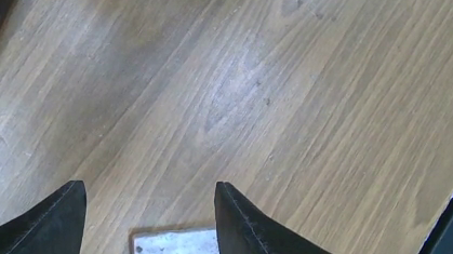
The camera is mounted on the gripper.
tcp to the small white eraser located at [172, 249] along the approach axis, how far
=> Roughly 28 mm
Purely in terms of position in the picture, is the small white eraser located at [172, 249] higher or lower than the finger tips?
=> Lower
